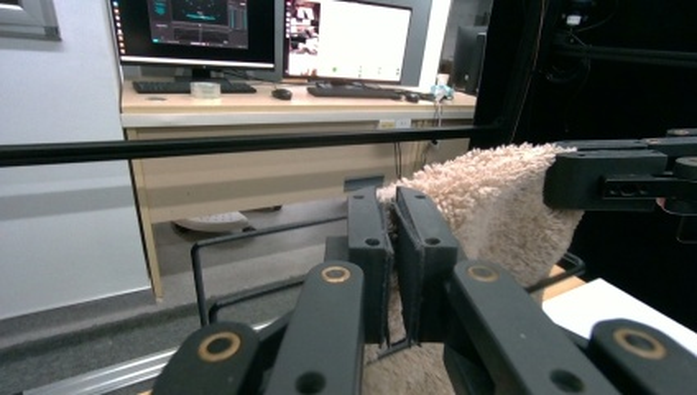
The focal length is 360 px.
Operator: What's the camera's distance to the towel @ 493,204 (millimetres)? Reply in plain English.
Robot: From the viewpoint of this photo, the towel @ 493,204 is 150 millimetres away.
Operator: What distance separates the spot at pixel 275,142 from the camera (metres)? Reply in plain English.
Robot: From where the picture was taken, the spot at pixel 275,142 is about 0.988 metres away.
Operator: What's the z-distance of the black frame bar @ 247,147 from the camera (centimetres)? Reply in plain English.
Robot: The black frame bar @ 247,147 appears at a camera distance of 95.5 centimetres.
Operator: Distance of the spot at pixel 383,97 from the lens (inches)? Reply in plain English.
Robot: The spot at pixel 383,97 is at a depth of 64.0 inches.
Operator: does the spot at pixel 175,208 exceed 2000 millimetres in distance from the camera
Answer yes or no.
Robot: No
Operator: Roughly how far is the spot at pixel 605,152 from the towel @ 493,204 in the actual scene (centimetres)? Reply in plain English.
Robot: The vector from the spot at pixel 605,152 to the towel @ 493,204 has a length of 4.8 centimetres.
